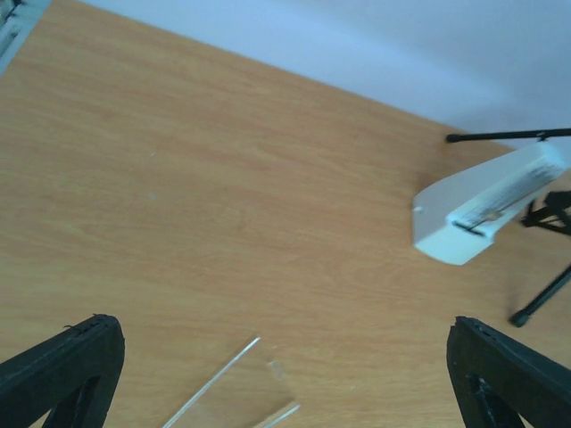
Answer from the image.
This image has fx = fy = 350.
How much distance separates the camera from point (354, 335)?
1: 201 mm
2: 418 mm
2

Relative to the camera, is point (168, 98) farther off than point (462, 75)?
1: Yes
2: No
2

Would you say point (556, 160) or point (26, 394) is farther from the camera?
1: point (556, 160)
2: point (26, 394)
1

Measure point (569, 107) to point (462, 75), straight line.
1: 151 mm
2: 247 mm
2

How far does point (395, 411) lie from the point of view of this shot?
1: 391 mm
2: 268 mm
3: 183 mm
1

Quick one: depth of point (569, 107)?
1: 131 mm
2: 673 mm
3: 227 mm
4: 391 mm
2

